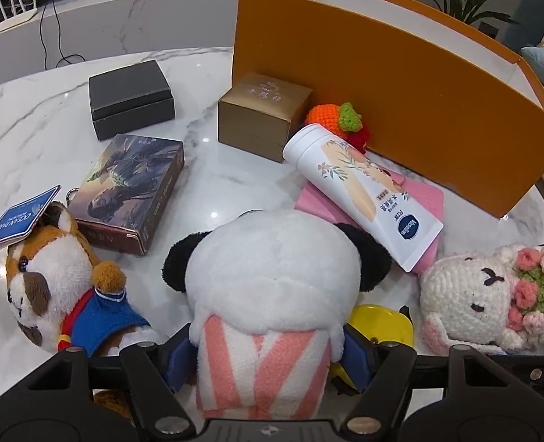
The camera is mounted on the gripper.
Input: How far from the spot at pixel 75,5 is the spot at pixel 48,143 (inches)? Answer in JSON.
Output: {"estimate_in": 42.1}
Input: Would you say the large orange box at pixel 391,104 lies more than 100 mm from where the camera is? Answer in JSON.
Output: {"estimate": true}
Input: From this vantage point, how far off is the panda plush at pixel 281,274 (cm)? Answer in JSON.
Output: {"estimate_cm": 11.7}
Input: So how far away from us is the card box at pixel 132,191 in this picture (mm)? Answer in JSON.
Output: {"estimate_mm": 192}
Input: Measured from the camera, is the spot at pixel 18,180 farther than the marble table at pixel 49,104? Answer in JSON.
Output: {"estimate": false}
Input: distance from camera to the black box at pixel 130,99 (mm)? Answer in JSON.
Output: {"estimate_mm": 240}
